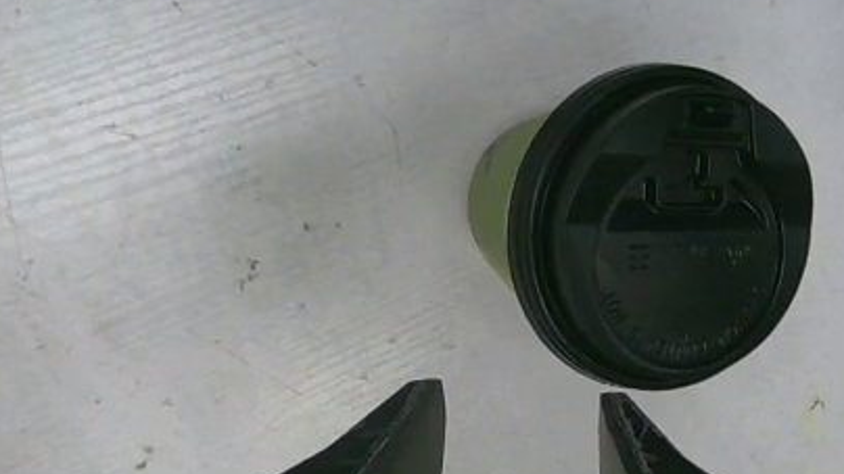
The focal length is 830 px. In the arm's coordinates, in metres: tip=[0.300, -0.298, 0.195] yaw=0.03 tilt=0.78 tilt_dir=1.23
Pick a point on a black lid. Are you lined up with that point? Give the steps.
Black lid: pixel (663, 197)
Where the gripper would land if it went straight down: (380, 278)
Offset right in the picture ≈ 0.057 m
Offset up in the picture ≈ 0.035 m
Picture right, in the arm's axes = (cos(yaw), sin(yaw)) = (cos(0.03), sin(0.03)) = (1.000, 0.030)
Picture up, in the arm's axes = (-sin(yaw), cos(yaw)) = (-0.030, 1.000)
Move = offset right * picture right + offset up * picture up = 0.057 * (1.000, 0.030) + 0.035 * (-0.030, 1.000) = (0.056, 0.037) m
Goal = tip + move = (0.300, -0.298) + (0.056, 0.037) = (0.356, -0.261) m
Length of the move = sqrt(0.056^2 + 0.037^2) = 0.067 m
Lined up (within 0.02 m)? 0.067 >= 0.02, so no
